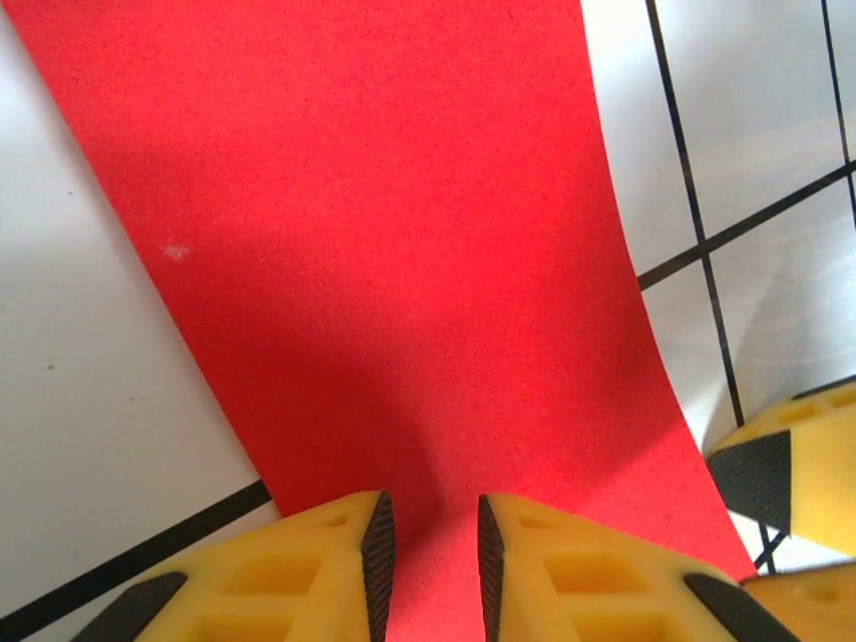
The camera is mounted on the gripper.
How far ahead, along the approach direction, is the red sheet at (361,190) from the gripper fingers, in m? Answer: It's 0.025 metres.
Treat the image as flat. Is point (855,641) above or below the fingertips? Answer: In the image, point (855,641) is below the fingertips.
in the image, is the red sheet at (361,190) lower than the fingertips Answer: No.
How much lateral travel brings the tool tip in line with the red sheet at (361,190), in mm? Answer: Close to 13 millimetres left.
